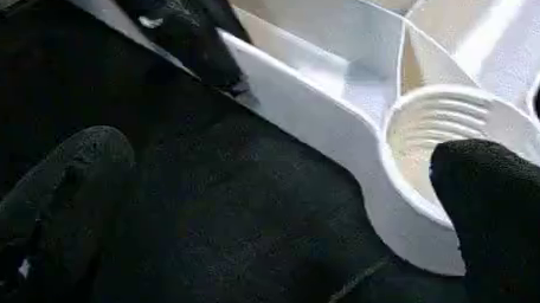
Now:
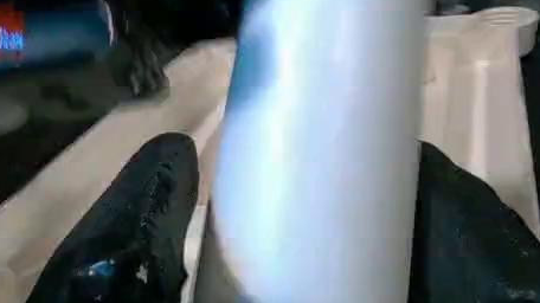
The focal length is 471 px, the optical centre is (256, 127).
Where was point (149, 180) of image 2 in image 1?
on the gripper
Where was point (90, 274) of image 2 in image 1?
on the gripper
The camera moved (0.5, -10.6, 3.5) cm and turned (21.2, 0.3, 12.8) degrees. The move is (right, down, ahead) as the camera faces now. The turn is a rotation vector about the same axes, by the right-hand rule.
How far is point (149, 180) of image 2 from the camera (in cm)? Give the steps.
Match in image 1: it moves with the camera, so can't triangulate
Estimated depth ≈ 8.3 cm
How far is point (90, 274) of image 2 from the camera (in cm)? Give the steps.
Match in image 1: it moves with the camera, so can't triangulate
Estimated depth ≈ 6.4 cm
